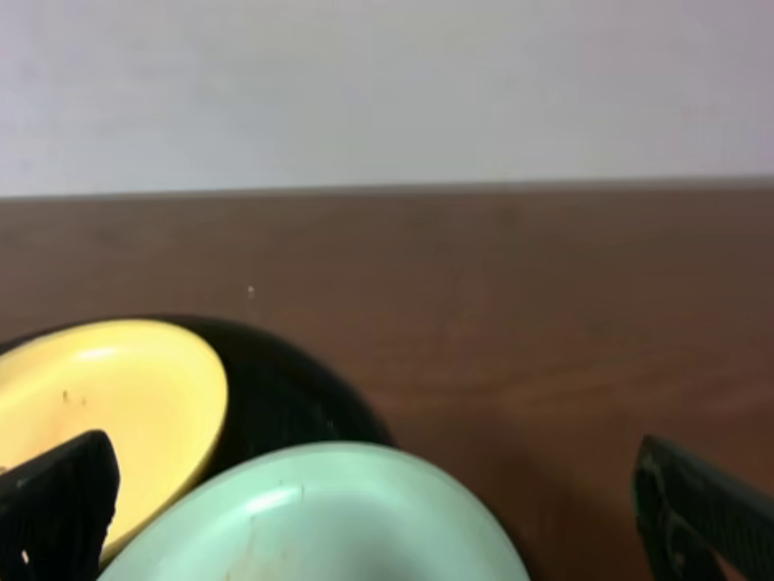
**Along the approach direction, how far is the yellow plate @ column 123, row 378 past the fingertips? [inches] No need to be exact.**
8 inches

**Which direction and how far sideways to align the fingertips with the yellow plate? [inches] No need to be exact.**
Left by 6 inches

